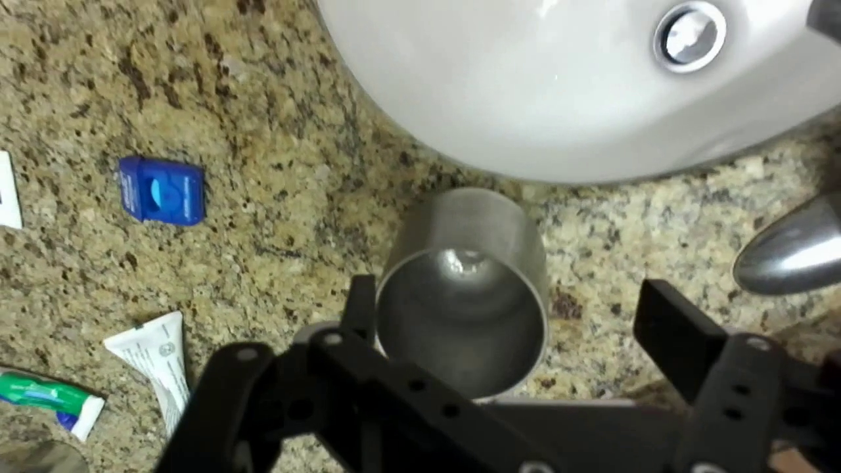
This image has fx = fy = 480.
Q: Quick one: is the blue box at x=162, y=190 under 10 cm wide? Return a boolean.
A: True
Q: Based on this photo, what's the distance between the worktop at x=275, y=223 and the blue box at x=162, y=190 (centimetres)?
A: 7.5 cm.
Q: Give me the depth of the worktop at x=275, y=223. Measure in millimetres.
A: 333 mm.
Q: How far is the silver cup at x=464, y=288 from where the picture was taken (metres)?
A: 0.304 m.
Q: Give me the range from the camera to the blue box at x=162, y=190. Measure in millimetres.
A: 319 mm.
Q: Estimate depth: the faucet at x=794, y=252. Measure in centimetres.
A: 27.1 cm.
